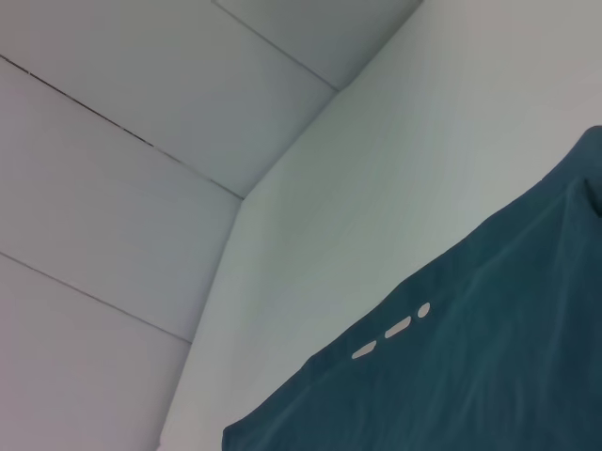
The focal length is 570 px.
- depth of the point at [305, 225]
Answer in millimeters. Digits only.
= 855
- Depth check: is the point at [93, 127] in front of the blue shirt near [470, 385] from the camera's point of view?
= no
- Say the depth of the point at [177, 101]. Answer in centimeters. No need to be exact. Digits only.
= 114
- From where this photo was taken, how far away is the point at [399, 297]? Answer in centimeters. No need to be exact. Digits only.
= 52
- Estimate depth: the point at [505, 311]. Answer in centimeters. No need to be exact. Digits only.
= 39
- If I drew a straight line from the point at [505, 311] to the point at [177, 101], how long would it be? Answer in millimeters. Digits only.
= 895
